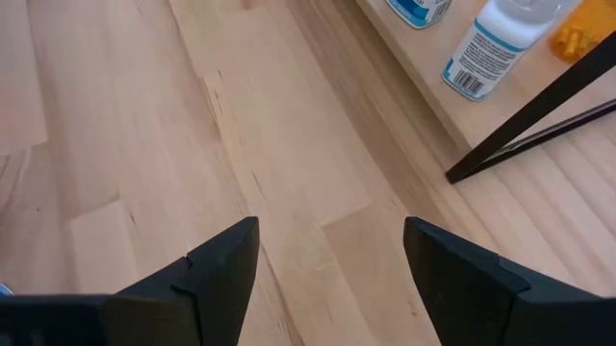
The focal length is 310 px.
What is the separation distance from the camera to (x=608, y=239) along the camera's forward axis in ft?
0.803

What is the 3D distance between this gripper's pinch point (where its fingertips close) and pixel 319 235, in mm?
136

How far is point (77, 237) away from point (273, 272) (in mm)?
155

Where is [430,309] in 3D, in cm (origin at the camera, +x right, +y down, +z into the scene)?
(3.6, 3.9, 8.9)

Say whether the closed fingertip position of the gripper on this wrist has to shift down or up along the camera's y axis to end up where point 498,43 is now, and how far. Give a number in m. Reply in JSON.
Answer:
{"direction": "up", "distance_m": 0.099}

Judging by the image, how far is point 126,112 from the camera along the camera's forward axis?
282mm

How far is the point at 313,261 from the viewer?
23.4 centimetres

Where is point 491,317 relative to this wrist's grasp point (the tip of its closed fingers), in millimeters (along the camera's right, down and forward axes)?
(28, 11, -45)

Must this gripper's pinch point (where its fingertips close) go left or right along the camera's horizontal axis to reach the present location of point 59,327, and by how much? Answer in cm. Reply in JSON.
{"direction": "left", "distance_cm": 3.9}

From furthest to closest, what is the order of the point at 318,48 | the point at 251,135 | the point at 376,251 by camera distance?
the point at 318,48 → the point at 251,135 → the point at 376,251

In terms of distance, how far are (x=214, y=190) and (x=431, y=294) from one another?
0.660 feet

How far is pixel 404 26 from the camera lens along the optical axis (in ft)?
0.873

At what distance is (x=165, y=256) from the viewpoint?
0.235 meters

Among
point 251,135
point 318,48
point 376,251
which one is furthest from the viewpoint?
point 318,48

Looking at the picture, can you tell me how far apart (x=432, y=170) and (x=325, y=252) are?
4.50 inches

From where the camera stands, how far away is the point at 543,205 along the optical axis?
10.00 inches

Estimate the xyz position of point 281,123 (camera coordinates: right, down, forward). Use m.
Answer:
(-0.022, -0.045, 0.279)

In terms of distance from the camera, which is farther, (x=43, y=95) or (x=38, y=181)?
(x=43, y=95)

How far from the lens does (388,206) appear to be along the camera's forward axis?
0.825 ft

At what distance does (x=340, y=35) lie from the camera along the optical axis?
319 millimetres

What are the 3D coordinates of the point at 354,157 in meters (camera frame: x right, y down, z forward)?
(0.042, -0.014, 0.268)

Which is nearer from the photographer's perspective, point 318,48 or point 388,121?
point 388,121

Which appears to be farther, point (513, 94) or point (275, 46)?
point (275, 46)

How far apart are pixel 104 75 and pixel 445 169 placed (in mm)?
327

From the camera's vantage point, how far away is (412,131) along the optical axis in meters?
0.278

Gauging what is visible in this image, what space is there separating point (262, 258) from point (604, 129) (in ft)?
1.065

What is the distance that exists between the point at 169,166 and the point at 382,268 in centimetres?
19.1
